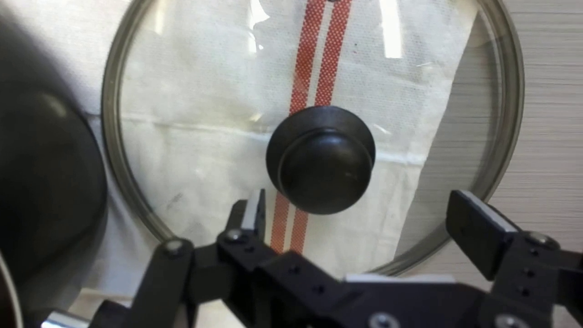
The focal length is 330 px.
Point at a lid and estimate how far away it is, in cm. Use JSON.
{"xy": [221, 65], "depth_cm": 19.1}
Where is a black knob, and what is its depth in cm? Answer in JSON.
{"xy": [320, 147], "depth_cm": 15.9}
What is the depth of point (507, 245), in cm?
12.0
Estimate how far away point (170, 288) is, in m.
0.090
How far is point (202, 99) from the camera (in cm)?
19.9
